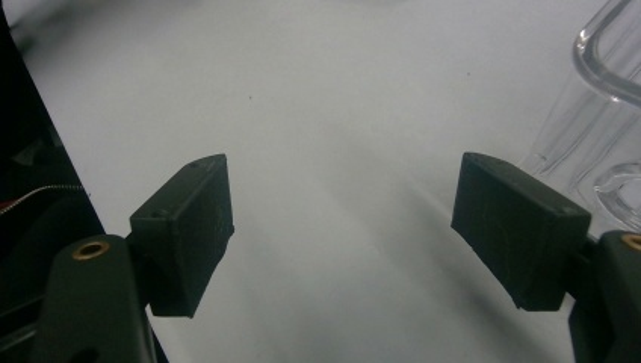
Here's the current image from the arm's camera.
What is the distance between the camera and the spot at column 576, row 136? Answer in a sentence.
The z-distance from the camera to the spot at column 576, row 136 is 12.0 cm.
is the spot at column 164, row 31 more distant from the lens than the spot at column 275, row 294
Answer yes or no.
yes
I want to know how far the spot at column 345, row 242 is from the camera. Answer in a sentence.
From where the picture was taken, the spot at column 345, row 242 is about 13.8 cm away.
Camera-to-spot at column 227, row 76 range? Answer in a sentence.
In this image, the depth of the spot at column 227, row 76 is roughly 19.7 cm.
